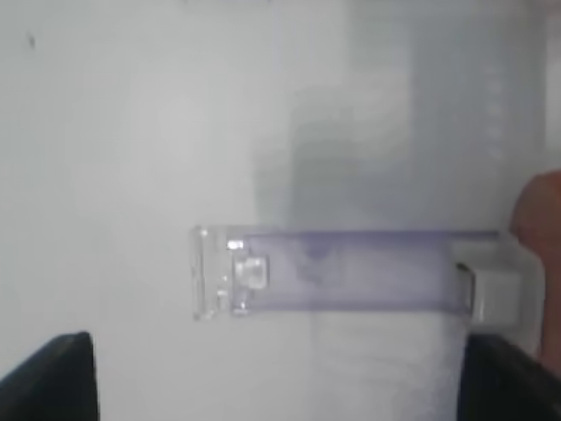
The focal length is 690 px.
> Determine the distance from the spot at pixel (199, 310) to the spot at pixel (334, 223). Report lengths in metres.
0.069 metres
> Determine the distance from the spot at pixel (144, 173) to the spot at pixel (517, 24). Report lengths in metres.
0.160 metres
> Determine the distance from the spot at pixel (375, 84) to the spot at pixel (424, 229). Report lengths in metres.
0.063 metres
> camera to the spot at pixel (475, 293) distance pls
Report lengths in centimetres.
24.8 centimetres
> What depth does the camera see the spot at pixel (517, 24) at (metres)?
0.270 metres
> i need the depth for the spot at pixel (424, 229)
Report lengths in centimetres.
28.7 centimetres
